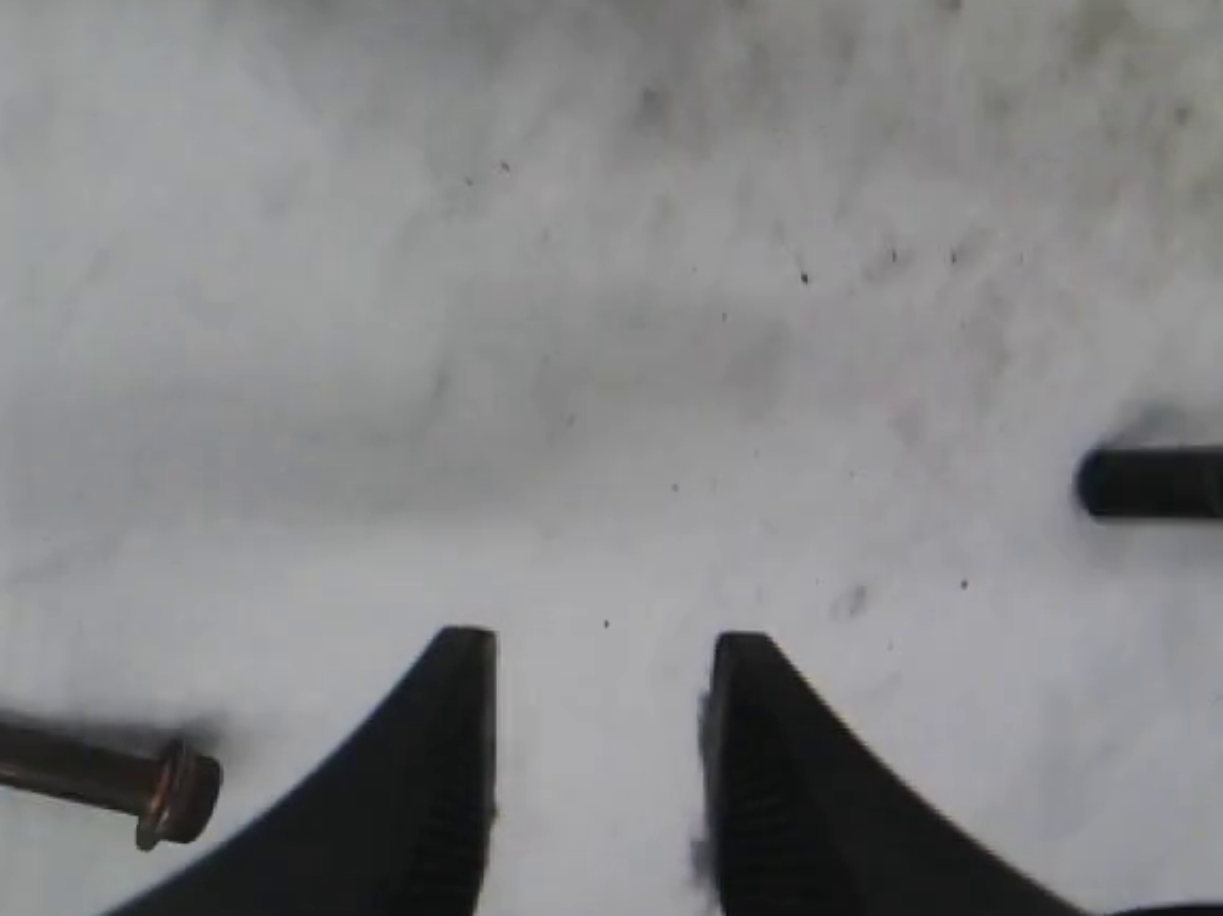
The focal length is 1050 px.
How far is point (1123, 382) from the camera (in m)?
0.269
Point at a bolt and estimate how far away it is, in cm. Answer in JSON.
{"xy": [62, 765], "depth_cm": 18.5}
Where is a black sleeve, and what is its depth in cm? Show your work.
Location: (1160, 482)
Edges: (1161, 448), (1161, 518)
Apparent span = 518 − 448 = 70 px
Physical span ≈ 1.7 cm
Depth = focal length × physical span ÷ apparent span = 1050 × 1.7 ÷ 70 = 25.5 cm
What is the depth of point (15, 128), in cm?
15.7
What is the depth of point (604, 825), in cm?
25.3
